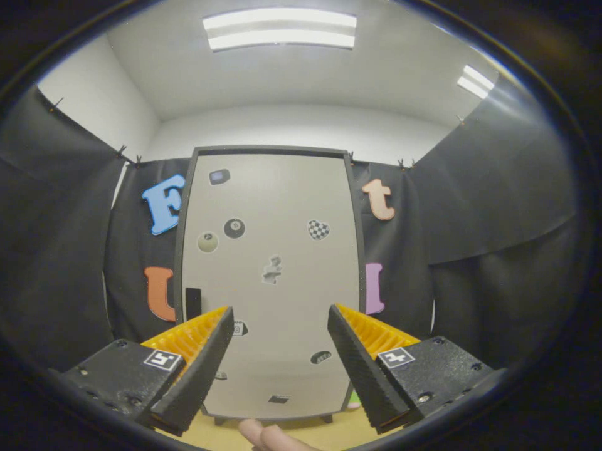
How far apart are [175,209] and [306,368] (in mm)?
1035

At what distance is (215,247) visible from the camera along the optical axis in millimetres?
379

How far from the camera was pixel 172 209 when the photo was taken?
0.939m

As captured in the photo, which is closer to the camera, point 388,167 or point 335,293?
point 335,293

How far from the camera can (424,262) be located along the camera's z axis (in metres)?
0.912

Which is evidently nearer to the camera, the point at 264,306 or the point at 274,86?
the point at 264,306

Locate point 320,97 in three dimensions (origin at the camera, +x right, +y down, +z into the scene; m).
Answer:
(0.239, -1.421, 1.571)

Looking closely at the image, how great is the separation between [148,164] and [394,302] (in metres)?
1.803

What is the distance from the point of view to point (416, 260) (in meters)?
0.949

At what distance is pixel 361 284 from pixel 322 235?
14.7 centimetres

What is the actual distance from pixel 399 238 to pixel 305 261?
0.855 m

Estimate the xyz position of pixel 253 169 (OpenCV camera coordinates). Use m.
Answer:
(-0.108, -0.150, 0.442)

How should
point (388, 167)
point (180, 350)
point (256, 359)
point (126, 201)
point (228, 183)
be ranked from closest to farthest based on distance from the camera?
point (180, 350) → point (256, 359) → point (228, 183) → point (126, 201) → point (388, 167)

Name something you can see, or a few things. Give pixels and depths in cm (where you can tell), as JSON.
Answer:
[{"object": "square black-and-white marker", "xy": [163, 359], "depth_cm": 5.0}, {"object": "chequered heart", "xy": [318, 229], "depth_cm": 42.2}, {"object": "black ball", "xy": [234, 228], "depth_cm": 39.8}, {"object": "small dark upright handle", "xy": [193, 304]}, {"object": "pale door", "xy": [281, 300], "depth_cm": 36.8}, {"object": "pale ball", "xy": [207, 242], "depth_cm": 38.0}]

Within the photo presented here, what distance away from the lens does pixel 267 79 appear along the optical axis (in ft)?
4.314

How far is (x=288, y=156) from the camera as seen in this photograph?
1.527 ft

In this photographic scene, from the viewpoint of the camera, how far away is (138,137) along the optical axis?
1162 mm

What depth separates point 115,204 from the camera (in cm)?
84.5
